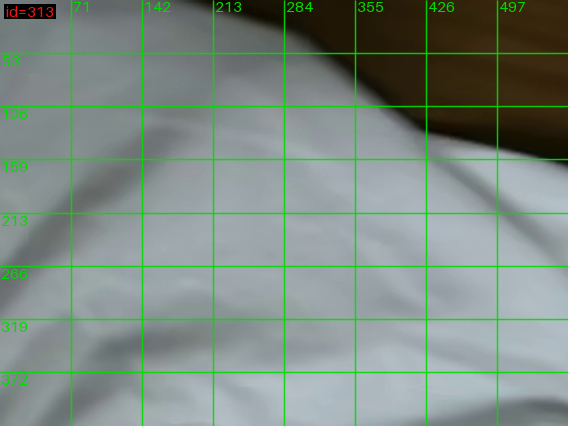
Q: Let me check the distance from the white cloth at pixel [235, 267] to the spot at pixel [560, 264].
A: 11.9 centimeters
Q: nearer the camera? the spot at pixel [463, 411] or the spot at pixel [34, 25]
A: The spot at pixel [34, 25]
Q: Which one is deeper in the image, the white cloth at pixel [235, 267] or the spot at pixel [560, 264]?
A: The spot at pixel [560, 264]
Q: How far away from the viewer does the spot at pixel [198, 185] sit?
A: 22.5 centimeters
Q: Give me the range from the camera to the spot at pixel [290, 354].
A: 24.0 centimeters
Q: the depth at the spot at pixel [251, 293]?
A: 23.4 centimeters
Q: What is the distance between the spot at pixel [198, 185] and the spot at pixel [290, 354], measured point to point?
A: 6.5 centimeters
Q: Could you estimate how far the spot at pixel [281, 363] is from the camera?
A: 24.0 centimeters
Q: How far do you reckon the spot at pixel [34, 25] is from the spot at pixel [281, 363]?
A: 13.3 centimeters
